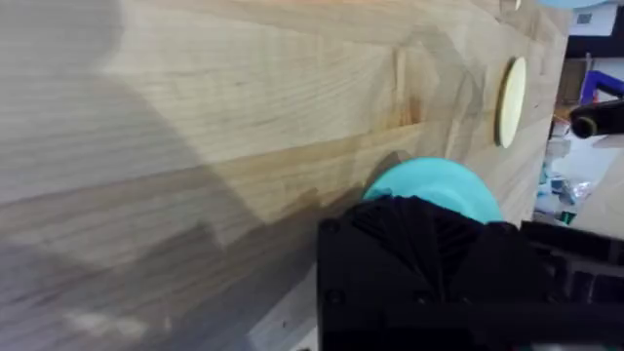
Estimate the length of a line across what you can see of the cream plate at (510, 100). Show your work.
Actual size ≈ 11.0 cm
Edges: (503, 146), (520, 58)
Size in the image = √((520 − 503)² + (146 − 58)²) = 90 px
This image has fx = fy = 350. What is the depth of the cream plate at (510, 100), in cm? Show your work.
Depth = focal length × actual size ÷ size in the image = 350 × 11.0 ÷ 90 = 42.8 cm
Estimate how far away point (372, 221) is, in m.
0.169
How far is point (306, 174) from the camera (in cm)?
15.9
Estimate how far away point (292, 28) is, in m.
0.136
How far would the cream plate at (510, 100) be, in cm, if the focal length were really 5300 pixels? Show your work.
Depth = focal length × actual size ÷ size in the image = 5300 × 11.0 ÷ 90 = 647.8 cm
